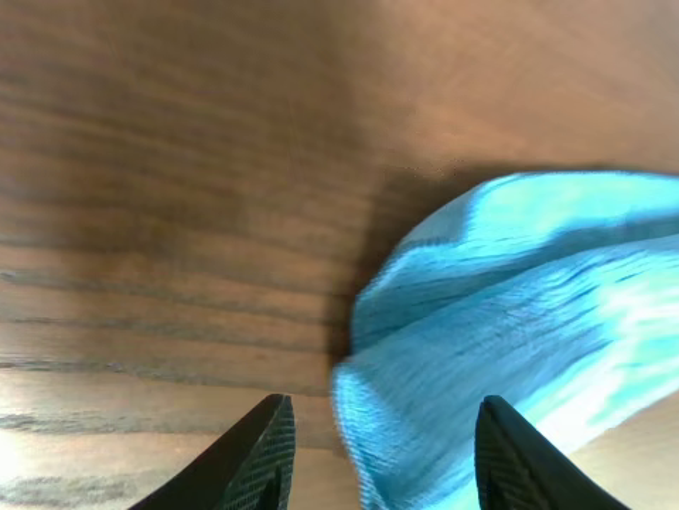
1. What's the z-distance of the spot at (x=522, y=309) from the camera? (in meters)
0.18
2. What is the distance between the camera and the spot at (x=142, y=353)? (in meters)
0.14
3. Tell me the depth offset from the spot at (x=485, y=468) to the spot at (x=528, y=269). (in meters)
0.11
4. I need to know which of the spot at (x=606, y=295) and the spot at (x=174, y=336) is farther from the camera.
spot at (x=606, y=295)
